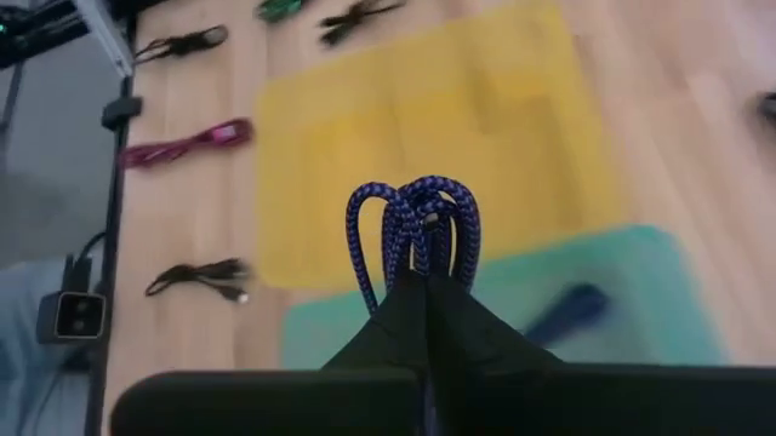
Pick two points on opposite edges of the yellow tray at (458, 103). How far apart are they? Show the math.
Actual size ≈ 31.6 cm
Edge pixels: (257, 202), (592, 105)
Size in pixels = √((592 - 257)² + (202 - 105)²) = 349 px
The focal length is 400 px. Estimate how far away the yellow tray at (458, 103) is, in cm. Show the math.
Distance from the camera = focal length · actual size / size in pixels = 400 · 31.6 / 349 = 36.2 cm
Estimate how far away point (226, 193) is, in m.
0.41
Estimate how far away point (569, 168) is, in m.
0.31
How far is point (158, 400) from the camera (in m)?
0.04
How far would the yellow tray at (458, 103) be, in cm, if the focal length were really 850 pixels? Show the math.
Distance from the camera = focal length · actual size / size in pixels = 850 · 31.6 / 349 = 77.0 cm
